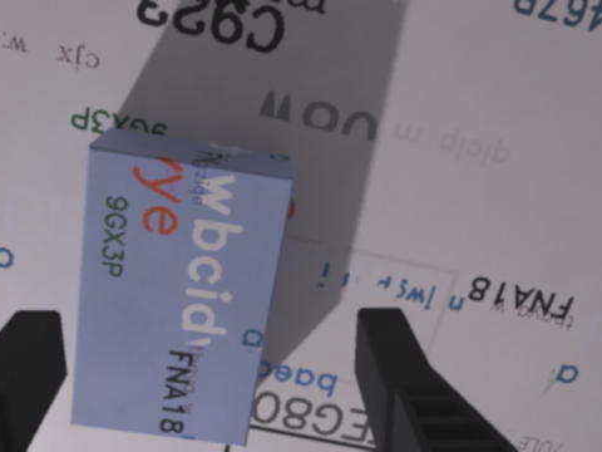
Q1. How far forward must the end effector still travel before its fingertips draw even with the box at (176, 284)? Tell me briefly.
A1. Roughly 4.7 cm.

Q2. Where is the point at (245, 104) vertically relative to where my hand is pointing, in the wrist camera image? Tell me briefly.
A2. Go 4.1 cm up.

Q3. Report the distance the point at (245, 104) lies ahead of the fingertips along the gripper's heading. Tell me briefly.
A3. Around 7.2 cm to go.

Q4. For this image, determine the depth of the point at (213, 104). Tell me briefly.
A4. About 18.8 cm.

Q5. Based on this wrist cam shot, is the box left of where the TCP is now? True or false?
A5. true

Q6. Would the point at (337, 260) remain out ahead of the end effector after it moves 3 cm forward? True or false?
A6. true

